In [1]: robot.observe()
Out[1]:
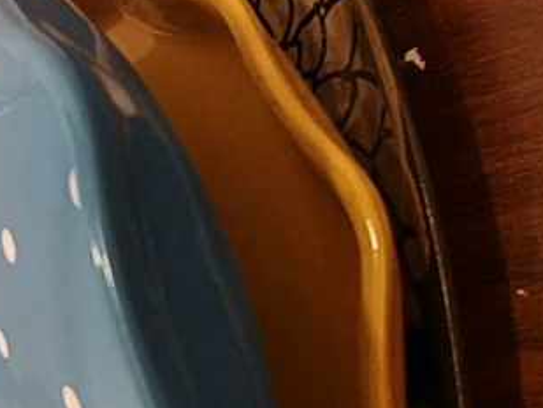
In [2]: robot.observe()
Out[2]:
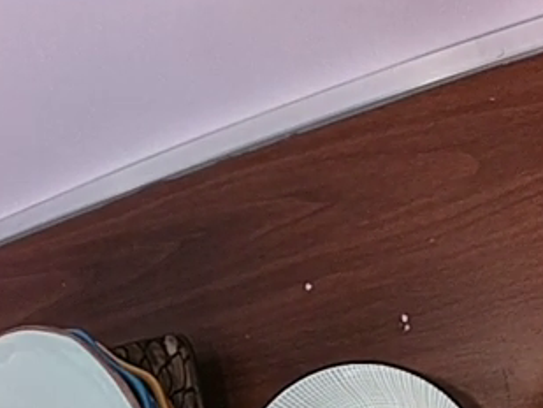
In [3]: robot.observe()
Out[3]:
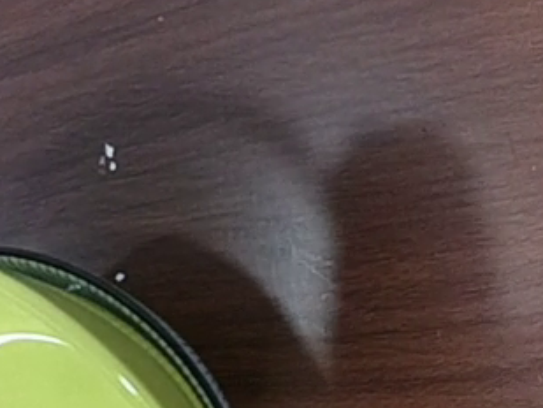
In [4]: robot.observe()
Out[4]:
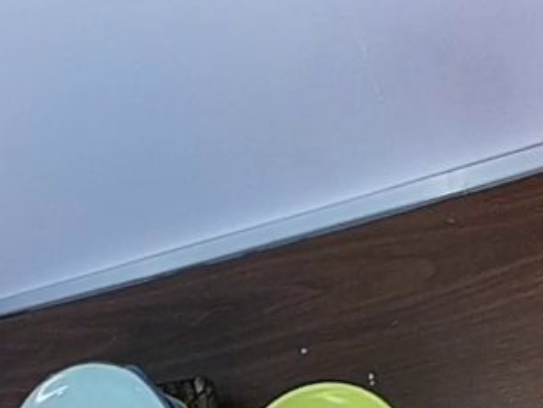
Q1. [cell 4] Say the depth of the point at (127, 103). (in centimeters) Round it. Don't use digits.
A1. forty-two centimetres

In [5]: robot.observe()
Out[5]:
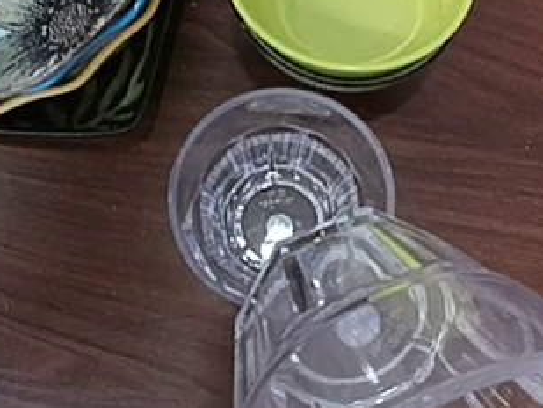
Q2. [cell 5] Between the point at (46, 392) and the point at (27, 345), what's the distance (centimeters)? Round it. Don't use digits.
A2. three centimetres

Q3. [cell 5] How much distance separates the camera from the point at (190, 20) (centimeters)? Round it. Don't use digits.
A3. thirty-two centimetres

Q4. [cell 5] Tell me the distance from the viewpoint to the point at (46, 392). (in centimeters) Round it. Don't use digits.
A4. twenty-nine centimetres

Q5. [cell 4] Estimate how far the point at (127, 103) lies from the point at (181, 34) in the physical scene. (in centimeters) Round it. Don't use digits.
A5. seven centimetres

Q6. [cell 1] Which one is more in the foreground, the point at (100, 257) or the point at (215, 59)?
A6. the point at (100, 257)

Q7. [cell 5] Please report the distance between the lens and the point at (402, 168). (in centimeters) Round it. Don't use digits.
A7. thirty-one centimetres

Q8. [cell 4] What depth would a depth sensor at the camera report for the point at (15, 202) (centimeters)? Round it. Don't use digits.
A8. fifty-one centimetres

